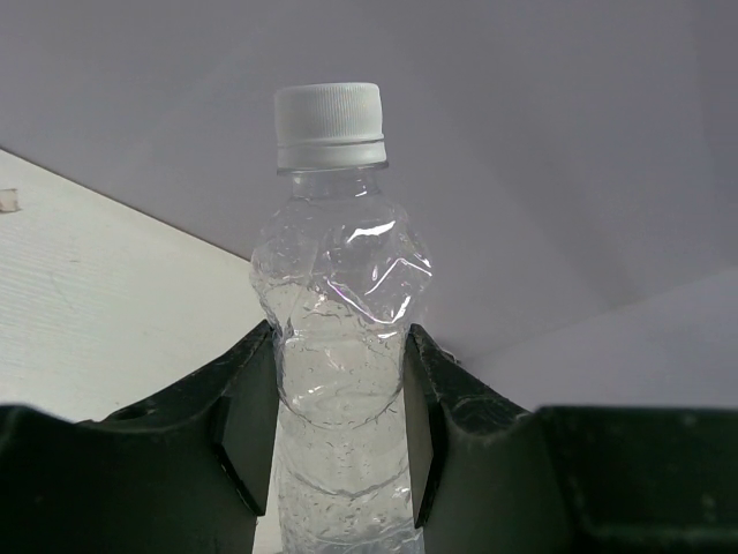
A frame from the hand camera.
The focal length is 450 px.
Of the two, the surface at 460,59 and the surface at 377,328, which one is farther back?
surface at 460,59

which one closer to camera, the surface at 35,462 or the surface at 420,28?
surface at 35,462

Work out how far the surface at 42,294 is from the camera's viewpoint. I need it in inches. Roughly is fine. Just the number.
14

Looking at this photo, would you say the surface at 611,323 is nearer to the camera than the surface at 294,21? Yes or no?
No

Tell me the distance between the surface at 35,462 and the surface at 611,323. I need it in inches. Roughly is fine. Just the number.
39

